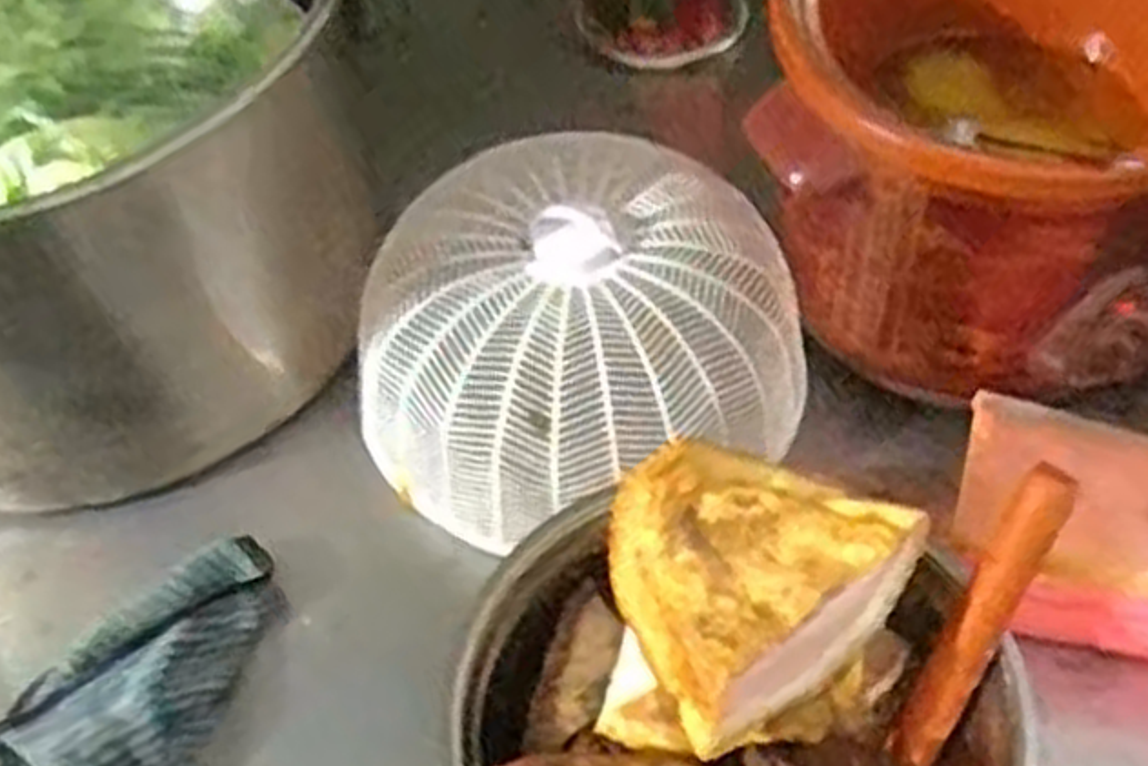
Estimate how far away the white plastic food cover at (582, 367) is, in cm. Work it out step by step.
Edge pixels: (356, 347), (805, 347)
Real size ≈ 23.3 cm
Apparent size = 805 − 356 = 449 px
Focal length ≈ 1400 px
Depth = focal length × real size ÷ apparent size = 1400 × 23.3 ÷ 449 = 72.7 cm
